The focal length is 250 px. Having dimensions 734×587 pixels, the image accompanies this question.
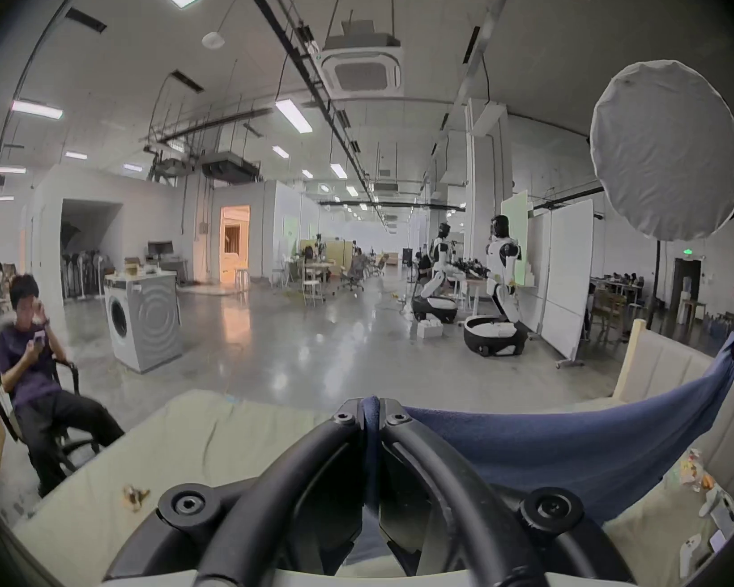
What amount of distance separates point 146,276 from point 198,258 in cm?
547.2

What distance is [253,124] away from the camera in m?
5.509

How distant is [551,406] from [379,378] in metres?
1.474

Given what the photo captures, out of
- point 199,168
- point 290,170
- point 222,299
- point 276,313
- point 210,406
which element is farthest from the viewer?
point 290,170

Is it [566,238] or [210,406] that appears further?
[566,238]

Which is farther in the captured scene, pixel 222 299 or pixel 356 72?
pixel 222 299

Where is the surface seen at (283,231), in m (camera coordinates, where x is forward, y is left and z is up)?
(6.705, 2.305, 1.714)

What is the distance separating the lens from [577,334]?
2.079 meters

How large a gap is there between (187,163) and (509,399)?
334.77 inches

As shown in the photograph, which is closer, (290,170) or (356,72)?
(356,72)

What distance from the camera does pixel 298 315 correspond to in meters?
4.121

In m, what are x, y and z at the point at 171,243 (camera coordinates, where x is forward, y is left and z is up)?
(5.746, 5.532, 1.401)

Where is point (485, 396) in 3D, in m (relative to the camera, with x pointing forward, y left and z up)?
(1.797, -0.944, -0.830)

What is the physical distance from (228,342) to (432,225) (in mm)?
5988

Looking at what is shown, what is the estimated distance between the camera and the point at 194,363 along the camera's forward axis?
2059 mm

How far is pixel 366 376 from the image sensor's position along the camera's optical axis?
2.204m

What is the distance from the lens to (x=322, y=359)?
251.5 centimetres

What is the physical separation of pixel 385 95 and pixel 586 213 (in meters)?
2.898

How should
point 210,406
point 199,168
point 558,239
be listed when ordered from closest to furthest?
point 210,406 < point 558,239 < point 199,168

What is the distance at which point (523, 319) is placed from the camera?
3.588 meters

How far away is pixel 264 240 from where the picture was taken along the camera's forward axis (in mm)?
6441

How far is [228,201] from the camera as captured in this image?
6.403 metres

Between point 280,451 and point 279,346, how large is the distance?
88.30 inches
